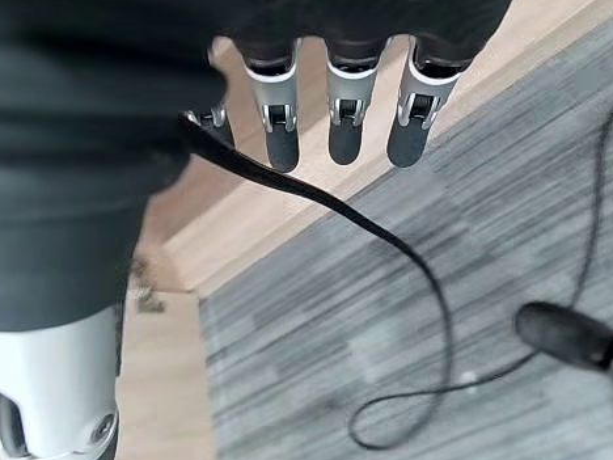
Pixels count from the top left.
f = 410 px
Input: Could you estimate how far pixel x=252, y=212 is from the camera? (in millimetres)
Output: ~702 millimetres
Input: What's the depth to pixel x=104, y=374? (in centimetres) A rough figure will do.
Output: ~6 centimetres
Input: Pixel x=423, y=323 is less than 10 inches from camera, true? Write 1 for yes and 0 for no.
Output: 0
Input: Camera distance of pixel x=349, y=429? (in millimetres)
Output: ~638 millimetres
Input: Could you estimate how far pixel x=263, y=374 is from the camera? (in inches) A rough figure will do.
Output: ~28 inches
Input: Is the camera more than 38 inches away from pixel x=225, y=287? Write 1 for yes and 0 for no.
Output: 0
